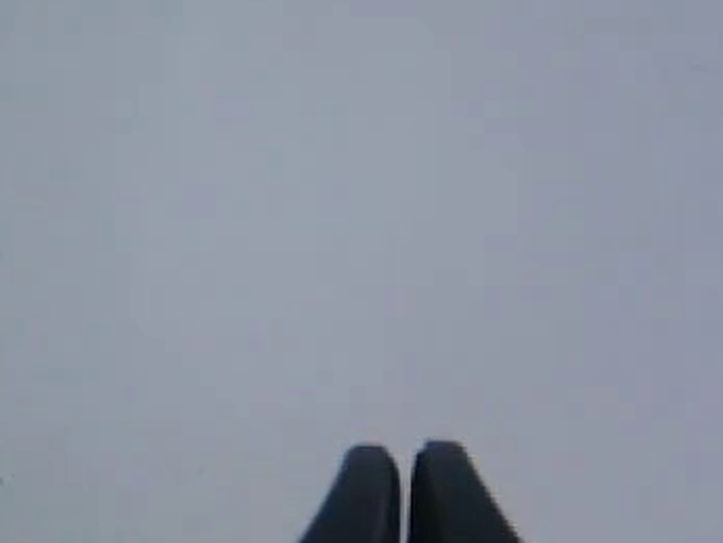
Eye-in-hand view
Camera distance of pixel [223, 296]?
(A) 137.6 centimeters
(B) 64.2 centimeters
B
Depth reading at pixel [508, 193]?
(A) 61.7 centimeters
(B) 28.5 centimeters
A
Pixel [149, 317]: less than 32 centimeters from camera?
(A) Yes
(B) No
B
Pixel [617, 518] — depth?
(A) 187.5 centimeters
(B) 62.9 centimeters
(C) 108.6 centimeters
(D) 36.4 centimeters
B
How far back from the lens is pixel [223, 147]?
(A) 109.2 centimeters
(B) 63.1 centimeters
B
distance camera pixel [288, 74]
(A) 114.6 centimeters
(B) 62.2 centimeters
B
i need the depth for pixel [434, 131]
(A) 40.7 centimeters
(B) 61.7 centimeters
B
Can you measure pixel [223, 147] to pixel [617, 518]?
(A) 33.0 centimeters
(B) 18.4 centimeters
A
